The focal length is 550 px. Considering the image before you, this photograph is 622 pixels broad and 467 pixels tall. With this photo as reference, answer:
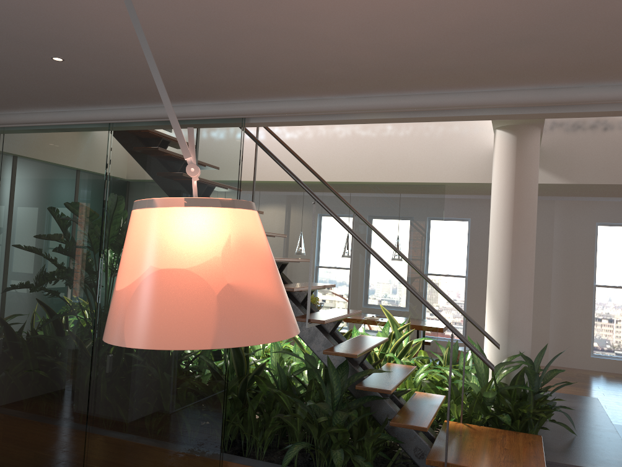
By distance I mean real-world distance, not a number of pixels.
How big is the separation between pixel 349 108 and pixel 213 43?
2.72ft

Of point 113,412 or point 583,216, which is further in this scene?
point 583,216

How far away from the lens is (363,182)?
522cm

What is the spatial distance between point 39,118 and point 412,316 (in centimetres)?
346

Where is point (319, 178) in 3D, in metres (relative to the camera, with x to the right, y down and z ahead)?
(0.06, -0.39, 3.96)

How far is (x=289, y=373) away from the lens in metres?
3.71

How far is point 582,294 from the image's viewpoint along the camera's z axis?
8747 millimetres

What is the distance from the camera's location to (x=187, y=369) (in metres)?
3.09

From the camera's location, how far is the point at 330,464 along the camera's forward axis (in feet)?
9.82

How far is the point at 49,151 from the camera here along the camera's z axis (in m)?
3.54

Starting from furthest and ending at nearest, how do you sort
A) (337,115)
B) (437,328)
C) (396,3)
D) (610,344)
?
(610,344), (437,328), (337,115), (396,3)

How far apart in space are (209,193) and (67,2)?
54.7 inches

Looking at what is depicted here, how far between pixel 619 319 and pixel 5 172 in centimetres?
864

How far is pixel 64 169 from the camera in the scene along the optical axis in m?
3.49

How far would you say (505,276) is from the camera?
3.94 metres

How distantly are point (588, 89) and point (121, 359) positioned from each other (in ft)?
9.26

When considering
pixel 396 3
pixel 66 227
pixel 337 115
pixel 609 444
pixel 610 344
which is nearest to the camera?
pixel 396 3

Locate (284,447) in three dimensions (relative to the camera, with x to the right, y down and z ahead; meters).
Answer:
(-0.16, 1.33, 3.43)

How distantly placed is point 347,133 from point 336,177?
436 mm

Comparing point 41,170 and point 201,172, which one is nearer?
point 201,172

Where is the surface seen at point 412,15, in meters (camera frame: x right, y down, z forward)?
(0.33, -0.71, 1.80)

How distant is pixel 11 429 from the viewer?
352 centimetres

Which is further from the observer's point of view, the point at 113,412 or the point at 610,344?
the point at 610,344
